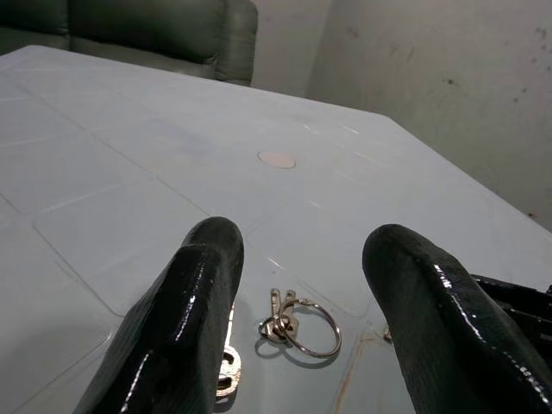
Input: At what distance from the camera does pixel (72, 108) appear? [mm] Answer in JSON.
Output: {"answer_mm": 430}
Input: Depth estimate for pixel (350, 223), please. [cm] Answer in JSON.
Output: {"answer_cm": 34.7}
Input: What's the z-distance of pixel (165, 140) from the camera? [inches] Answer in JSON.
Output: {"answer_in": 16.2}
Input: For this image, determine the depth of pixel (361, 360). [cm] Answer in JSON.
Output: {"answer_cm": 20.5}
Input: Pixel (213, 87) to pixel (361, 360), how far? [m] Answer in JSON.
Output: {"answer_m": 0.635}
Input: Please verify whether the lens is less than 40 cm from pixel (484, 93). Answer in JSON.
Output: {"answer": false}
